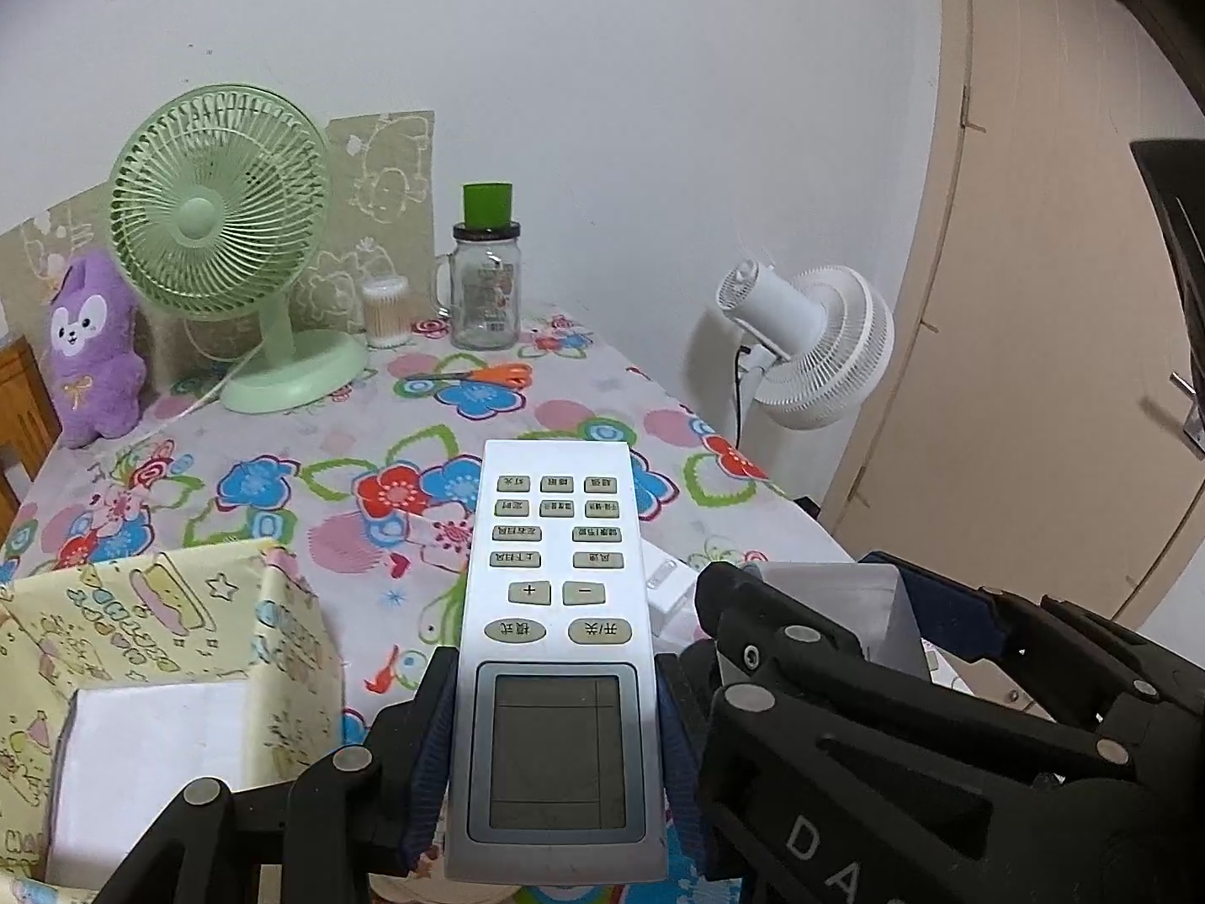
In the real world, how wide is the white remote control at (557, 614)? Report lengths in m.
0.043 meters
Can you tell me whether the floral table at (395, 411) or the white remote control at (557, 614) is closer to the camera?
the white remote control
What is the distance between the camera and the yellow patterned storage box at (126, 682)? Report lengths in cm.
20.4 centimeters
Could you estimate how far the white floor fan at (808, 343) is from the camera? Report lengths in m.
0.676 meters
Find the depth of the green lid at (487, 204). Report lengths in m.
0.448 meters
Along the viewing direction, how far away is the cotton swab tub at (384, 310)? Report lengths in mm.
530 millimeters
